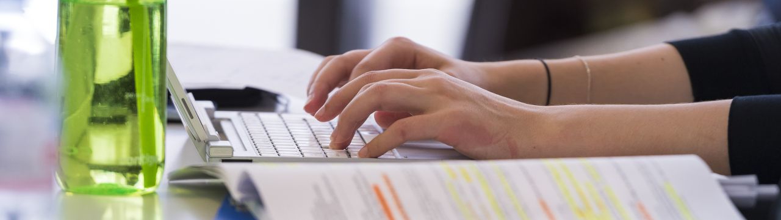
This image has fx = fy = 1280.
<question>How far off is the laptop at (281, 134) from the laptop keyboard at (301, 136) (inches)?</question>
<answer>0.7 inches</answer>
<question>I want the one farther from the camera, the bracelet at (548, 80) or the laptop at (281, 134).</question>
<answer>The bracelet</answer>
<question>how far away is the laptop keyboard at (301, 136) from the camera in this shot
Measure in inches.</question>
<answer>41.2 inches</answer>
